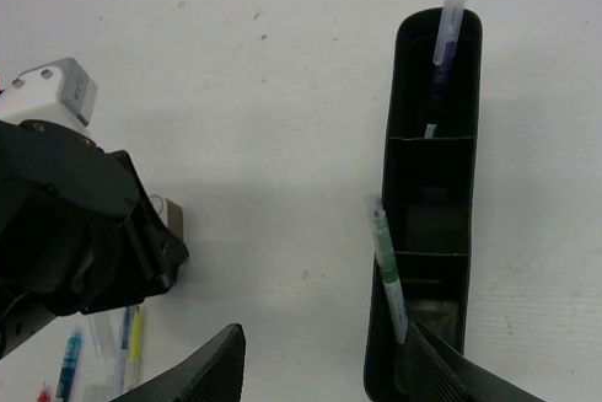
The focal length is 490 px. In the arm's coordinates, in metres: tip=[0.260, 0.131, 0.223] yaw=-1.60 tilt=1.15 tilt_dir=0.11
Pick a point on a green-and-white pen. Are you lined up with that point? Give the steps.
Green-and-white pen: pixel (388, 269)
Spot straight below the gripper: (413, 361)
Offset right in the picture: about 0.001 m
Offset up in the picture: about 0.044 m
Picture right, in the arm's axes = (cos(yaw), sin(yaw)) = (cos(-1.60), sin(-1.60)) = (-0.029, -1.000)
Picture up, in the arm's axes = (-sin(yaw), cos(yaw)) = (1.000, -0.029)
Move = offset right * picture right + offset up * picture up = 0.001 * (-0.029, -1.000) + 0.044 * (1.000, -0.029) = (0.044, -0.002) m
Target = tip + move = (0.260, 0.131) + (0.044, -0.002) = (0.304, 0.129) m
Distance to move = sqrt(0.044^2 + (-0.002)^2) = 0.044 m
Lined up (within 0.02 m)? 0.044 >= 0.02, so no
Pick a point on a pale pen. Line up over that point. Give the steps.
Pale pen: pixel (450, 30)
Spot straight below the gripper: (413, 361)
Offset right in the picture: about 0.042 m
Offset up in the picture: about 0.189 m
Picture right, in the arm's axes = (cos(yaw), sin(yaw)) = (cos(-1.60), sin(-1.60)) = (-0.029, -1.000)
Picture up, in the arm's axes = (-sin(yaw), cos(yaw)) = (1.000, -0.029)
Move = offset right * picture right + offset up * picture up = 0.042 * (-0.029, -1.000) + 0.189 * (1.000, -0.029) = (0.188, -0.047) m
Target = tip + move = (0.260, 0.131) + (0.188, -0.047) = (0.448, 0.084) m
Distance to move = sqrt(0.188^2 + (-0.047)^2) = 0.194 m
Lined up before the move (within 0.02 m)? 0.194 >= 0.02, so no
